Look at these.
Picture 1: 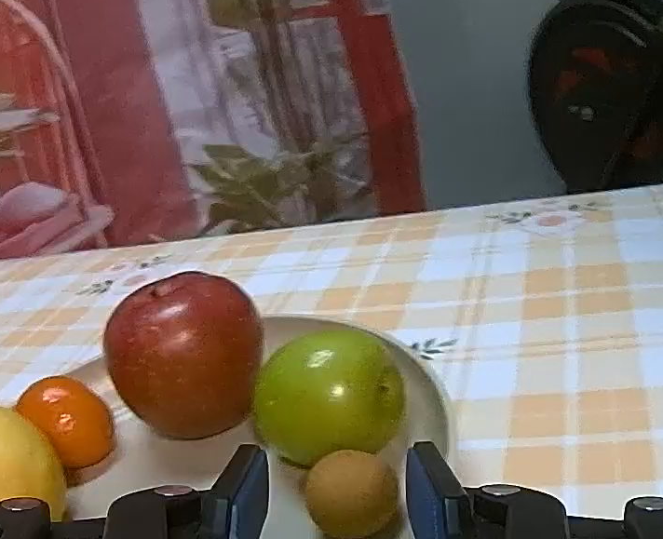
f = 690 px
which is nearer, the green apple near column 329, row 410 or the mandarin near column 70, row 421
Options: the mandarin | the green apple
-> the green apple
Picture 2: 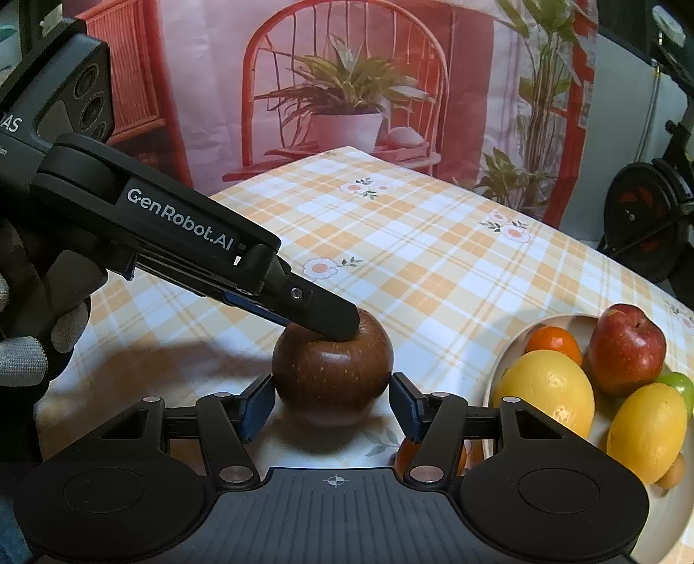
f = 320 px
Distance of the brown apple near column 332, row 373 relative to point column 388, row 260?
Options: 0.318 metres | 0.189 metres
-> 0.189 metres
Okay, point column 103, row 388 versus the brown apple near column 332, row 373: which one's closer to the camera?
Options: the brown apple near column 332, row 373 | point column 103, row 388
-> the brown apple near column 332, row 373
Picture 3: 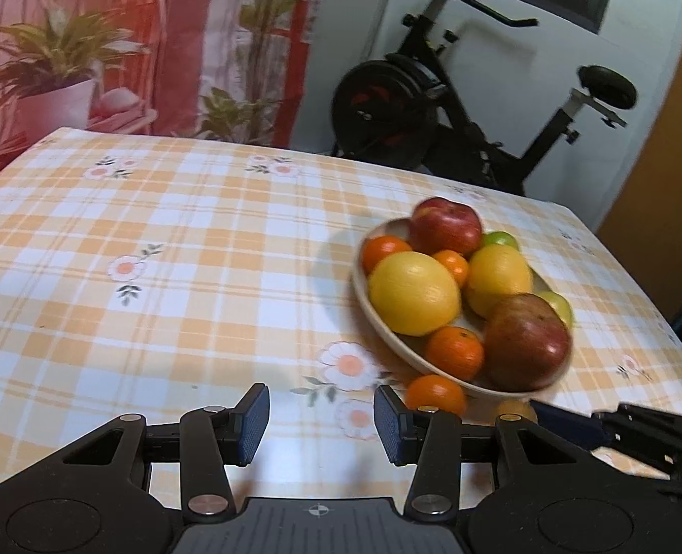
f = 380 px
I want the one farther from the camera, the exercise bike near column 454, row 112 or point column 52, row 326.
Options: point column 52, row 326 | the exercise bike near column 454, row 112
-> the exercise bike near column 454, row 112
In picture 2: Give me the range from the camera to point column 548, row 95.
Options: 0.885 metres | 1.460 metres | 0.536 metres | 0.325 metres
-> 0.536 metres
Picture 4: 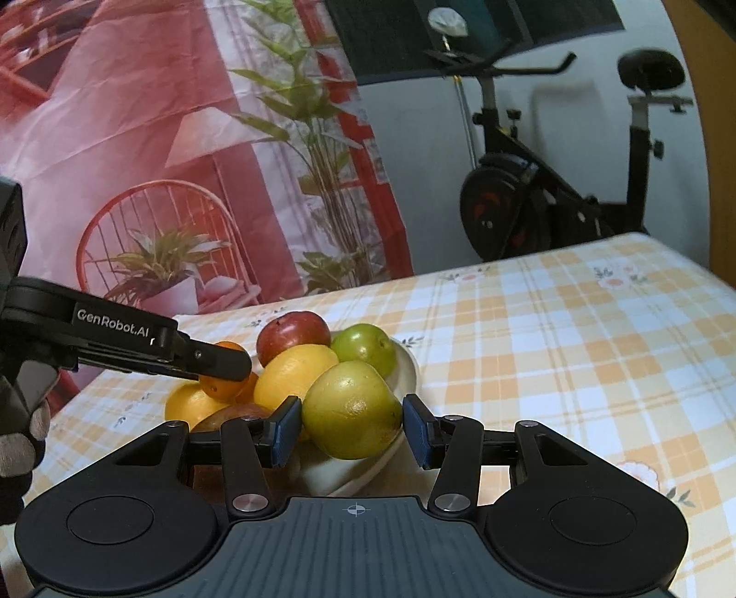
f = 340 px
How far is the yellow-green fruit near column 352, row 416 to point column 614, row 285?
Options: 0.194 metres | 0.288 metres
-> 0.288 metres
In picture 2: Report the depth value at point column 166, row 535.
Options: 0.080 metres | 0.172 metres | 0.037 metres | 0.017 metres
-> 0.037 metres
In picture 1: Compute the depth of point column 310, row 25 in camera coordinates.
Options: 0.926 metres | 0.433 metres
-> 0.926 metres
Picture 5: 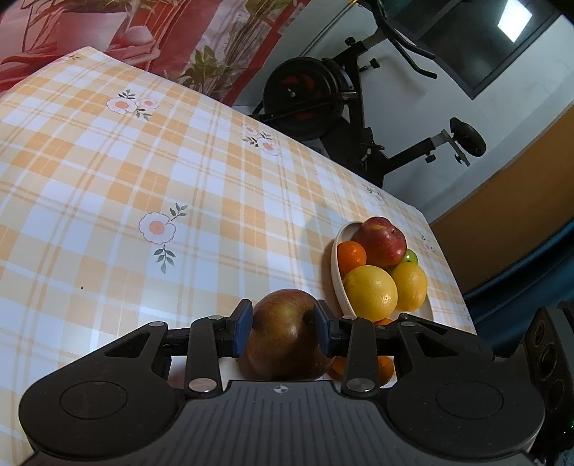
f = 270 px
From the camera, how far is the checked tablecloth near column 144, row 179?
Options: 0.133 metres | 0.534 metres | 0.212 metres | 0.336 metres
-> 0.212 metres
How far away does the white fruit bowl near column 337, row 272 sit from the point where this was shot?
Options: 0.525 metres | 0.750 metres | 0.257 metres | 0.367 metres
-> 0.257 metres
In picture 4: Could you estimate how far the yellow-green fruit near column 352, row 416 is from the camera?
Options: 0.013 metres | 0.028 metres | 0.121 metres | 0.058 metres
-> 0.121 metres
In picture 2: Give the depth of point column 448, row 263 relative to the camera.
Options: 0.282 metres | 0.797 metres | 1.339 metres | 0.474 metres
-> 0.282 metres
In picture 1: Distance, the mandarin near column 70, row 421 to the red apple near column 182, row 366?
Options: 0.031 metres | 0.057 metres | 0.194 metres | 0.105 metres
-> 0.057 metres
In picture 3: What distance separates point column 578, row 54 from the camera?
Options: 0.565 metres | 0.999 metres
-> 0.999 metres
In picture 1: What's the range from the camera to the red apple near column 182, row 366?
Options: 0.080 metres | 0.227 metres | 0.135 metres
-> 0.227 metres
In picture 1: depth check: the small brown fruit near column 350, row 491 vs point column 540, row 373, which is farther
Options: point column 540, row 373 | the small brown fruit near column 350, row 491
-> point column 540, row 373
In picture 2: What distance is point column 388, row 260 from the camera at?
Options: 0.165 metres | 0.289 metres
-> 0.289 metres
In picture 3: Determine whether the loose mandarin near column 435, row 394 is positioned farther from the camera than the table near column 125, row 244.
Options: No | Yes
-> No
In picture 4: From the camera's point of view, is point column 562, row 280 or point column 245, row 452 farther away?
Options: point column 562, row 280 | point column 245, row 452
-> point column 562, row 280
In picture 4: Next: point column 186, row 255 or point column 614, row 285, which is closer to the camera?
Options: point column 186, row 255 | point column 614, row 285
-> point column 614, row 285
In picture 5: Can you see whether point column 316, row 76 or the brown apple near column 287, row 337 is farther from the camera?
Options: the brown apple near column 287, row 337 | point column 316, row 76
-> point column 316, row 76
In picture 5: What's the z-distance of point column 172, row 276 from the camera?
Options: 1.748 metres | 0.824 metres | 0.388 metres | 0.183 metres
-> 0.183 metres
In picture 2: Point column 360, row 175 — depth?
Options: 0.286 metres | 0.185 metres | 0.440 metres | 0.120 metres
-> 0.440 metres
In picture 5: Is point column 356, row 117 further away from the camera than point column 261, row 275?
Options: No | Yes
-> Yes
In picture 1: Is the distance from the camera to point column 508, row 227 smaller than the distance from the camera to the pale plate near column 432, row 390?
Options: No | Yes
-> No
